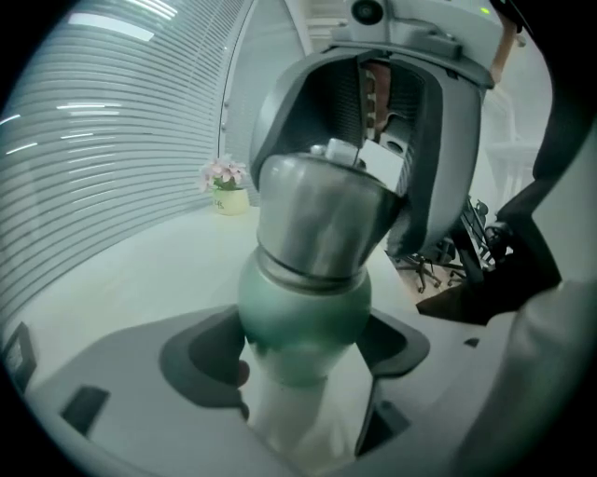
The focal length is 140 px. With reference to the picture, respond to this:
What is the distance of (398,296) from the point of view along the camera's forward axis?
176mm

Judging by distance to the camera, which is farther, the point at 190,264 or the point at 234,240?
the point at 234,240

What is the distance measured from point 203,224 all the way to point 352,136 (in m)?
0.380

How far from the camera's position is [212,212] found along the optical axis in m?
0.423

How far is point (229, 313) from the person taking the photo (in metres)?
0.061

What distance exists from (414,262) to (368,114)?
74.12 inches

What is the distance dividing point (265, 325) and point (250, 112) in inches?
34.46

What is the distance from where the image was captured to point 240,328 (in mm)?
67

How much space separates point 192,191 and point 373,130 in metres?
0.555

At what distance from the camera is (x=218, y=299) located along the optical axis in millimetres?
147

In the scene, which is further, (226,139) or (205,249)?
(226,139)

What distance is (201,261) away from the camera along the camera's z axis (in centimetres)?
20.4

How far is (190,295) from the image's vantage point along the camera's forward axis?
14.1cm

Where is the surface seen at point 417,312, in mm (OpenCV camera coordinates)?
(164, 105, 147)

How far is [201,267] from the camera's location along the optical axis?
190 mm

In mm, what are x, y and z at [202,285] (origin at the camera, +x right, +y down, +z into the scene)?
(-128, 64, 161)

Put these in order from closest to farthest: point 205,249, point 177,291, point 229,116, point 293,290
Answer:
1. point 293,290
2. point 177,291
3. point 205,249
4. point 229,116

